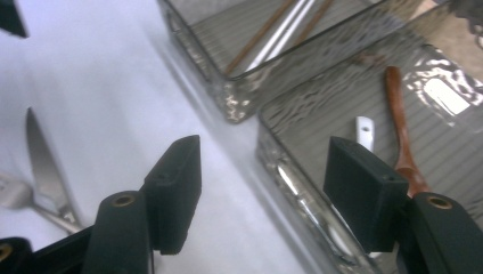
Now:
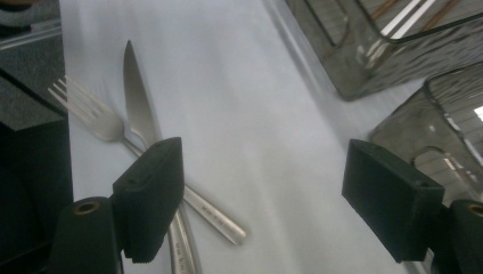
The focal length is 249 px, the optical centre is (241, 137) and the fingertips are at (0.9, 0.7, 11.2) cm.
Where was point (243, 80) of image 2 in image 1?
[142, 123]
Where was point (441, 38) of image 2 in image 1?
[279, 65]
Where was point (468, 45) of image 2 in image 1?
[316, 61]
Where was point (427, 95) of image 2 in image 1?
[264, 125]
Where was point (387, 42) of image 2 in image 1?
[230, 80]
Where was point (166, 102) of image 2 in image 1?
[73, 158]
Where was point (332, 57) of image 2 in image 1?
[211, 90]
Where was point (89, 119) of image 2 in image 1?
out of view
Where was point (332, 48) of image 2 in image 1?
[207, 84]
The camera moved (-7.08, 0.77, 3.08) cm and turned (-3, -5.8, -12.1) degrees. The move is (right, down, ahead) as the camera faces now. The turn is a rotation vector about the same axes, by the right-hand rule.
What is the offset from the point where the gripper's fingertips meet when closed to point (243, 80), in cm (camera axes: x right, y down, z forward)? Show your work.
In image 1: (142, 123)
Lens distortion: small
With the camera's turn undone = (142, 123) rotated by (3, 5.8, 12.1) degrees = (176, 93)
Shift in x = 176 - 243 = -67 px
Pixels from centre = 176 - 241 = -65 px
Depth = (focal length * move right - pixels from centre * move ahead) / shift = (249 * (-7.08) - (-65) * 3.08) / (-67) = (-1762.92 - (-200.2)) / (-67) = -1562.72 / (-67) = 23.3 cm
Right of the camera = (x - centre x) * depth / focal length = (243 - 241) * 23.3 / 249 = 0.2 cm
Down from the camera = (y - centre y) * depth / focal length = (80 - 137) * 23.3 / 249 = -5.3 cm
Offset = (right, down, depth) - fingertips = (0.2, -5.3, 23.3) - (0.9, 0.7, 11.2) = (-0.7, -6.0, 12.1) cm
Is that point where the fingertips would close? no
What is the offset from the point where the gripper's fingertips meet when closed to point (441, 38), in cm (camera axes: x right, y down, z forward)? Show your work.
In image 1: (279, 65)
Lens distortion: small
With the camera's turn undone = (279, 65) rotated by (3, 5.8, 12.1) degrees = (322, 62)
Shift in x = 322 - 441 = -119 px
Pixels from centre = 322 - 241 = 81 px
Depth = (focal length * move right - pixels from centre * move ahead) / shift = (249 * (-7.08) - 81 * 3.08) / (-119) = (-1762.92 - 249.48) / (-119) = -2012.4 / (-119) = 16.9 cm
Right of the camera ≈ 13.8 cm
Down from the camera ≈ -6.8 cm
Offset = (right, down, depth) - fingertips = (13.8, -6.8, 16.9) - (0.9, 0.7, 11.2) = (12.9, -7.5, 5.7) cm
Is that point where the fingertips would close? no
